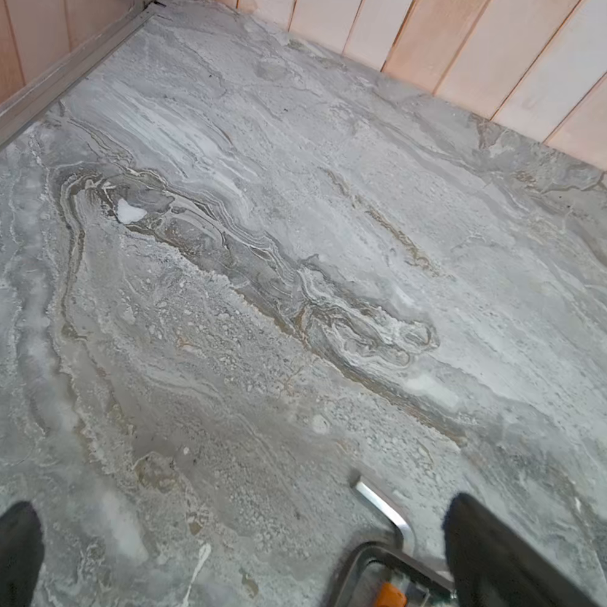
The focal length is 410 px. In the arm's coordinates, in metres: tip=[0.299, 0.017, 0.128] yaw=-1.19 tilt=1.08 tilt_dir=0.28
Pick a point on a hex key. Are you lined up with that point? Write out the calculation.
Hex key: pixel (382, 501)
Where the gripper would land if it went straight down: (189, 559)
Error right in the image ≈ 0.100 m
Error up in the image ≈ 0.024 m
Image right, in the arm's axes = (cos(yaw), sin(yaw)) = (cos(-1.19), sin(-1.19)) = (0.372, -0.928)
Image up, in the arm's axes = (-sin(yaw), cos(yaw)) = (0.928, 0.372)
Move = error right * image right + error up * image up = 0.100 * (0.372, -0.928) + 0.024 * (0.928, 0.372) = (0.059, -0.084) m
Target = tip + move = (0.299, 0.017) + (0.059, -0.084) = (0.358, -0.067) m
Length of the move = sqrt(0.059^2 + (-0.084)^2) = 0.103 m
Lined up (within 0.02 m)? 0.103 >= 0.02, so no
